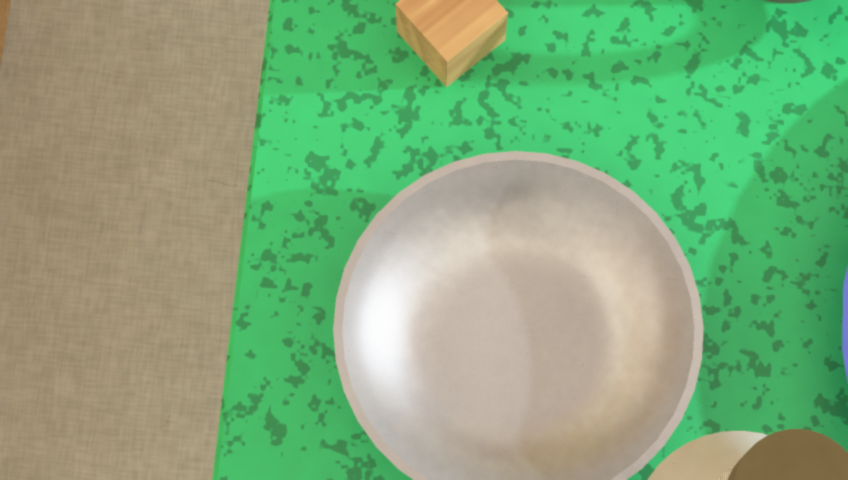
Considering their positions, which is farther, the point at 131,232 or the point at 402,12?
the point at 131,232

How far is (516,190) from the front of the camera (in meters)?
0.731

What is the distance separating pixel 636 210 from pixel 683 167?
3.8 cm

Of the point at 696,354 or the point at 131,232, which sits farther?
the point at 131,232

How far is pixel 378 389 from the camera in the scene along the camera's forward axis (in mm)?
714

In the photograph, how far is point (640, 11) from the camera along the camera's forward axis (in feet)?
2.502

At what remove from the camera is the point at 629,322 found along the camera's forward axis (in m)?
0.728

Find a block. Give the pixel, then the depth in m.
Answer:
(451, 32), 0.732 m

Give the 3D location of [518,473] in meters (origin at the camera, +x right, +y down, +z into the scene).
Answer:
(0.032, 0.078, 0.710)

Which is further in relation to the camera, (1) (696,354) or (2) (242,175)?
(2) (242,175)

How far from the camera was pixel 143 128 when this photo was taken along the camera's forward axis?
1.667m

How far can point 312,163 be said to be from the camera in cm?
74.9

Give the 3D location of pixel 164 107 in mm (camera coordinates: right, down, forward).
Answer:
(-204, -104, 1672)

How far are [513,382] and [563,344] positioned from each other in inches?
0.85

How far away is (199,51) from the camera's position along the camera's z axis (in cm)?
168.3

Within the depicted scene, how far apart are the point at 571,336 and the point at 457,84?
0.328ft

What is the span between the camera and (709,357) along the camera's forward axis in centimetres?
73.1

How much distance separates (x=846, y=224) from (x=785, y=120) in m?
0.043
